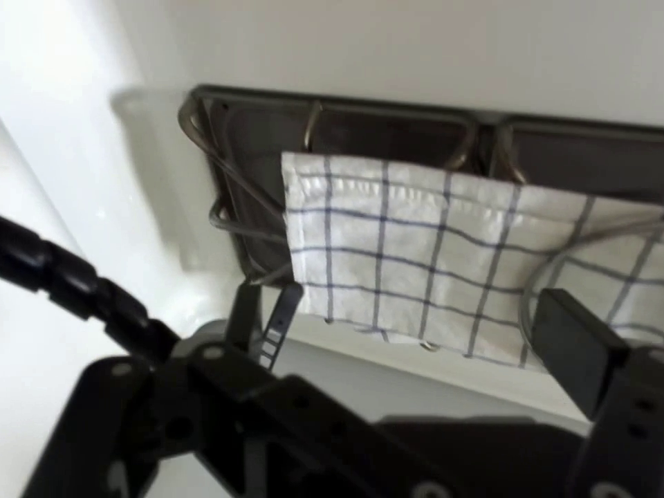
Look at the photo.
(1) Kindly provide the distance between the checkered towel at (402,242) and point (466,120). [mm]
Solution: Around 90 mm, point to point.
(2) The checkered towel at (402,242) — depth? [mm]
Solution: The depth is 356 mm.
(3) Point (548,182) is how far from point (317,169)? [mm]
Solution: About 145 mm, straight-line.
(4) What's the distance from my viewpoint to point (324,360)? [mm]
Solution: I'd estimate 579 mm.
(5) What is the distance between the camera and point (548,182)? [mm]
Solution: Somewhere near 327 mm.
